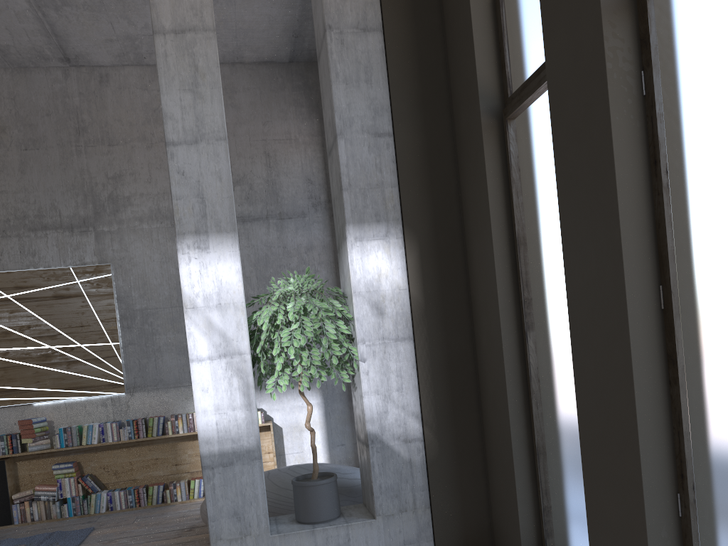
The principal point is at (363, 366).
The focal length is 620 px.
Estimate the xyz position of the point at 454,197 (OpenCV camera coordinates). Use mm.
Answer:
(650, -1217, 4472)

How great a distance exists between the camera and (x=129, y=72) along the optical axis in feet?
23.9

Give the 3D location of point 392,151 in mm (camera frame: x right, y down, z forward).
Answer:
(203, -1514, 4387)

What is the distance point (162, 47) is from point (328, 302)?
2005 mm

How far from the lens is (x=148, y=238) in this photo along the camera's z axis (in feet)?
24.1

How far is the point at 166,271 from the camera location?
24.3 ft

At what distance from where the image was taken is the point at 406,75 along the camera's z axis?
14.4 ft

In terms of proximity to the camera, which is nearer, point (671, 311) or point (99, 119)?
point (671, 311)

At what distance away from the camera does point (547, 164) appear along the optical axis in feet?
11.8

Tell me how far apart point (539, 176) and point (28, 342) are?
5967 millimetres

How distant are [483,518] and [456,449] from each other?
55cm

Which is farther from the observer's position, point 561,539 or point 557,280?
point 561,539

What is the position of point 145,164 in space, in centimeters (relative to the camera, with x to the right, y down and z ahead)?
(-257, -238, 733)

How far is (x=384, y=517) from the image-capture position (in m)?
4.42

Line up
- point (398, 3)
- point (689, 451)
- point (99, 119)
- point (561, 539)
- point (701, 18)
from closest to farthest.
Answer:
point (701, 18) < point (689, 451) < point (561, 539) < point (398, 3) < point (99, 119)

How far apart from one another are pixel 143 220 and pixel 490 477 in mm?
5166

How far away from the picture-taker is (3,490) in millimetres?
6850

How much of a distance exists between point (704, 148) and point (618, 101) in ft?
1.45

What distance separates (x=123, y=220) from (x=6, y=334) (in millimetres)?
1835

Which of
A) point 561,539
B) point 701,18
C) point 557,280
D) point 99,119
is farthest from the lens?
point 99,119

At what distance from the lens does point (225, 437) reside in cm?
421

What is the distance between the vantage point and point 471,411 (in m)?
4.52
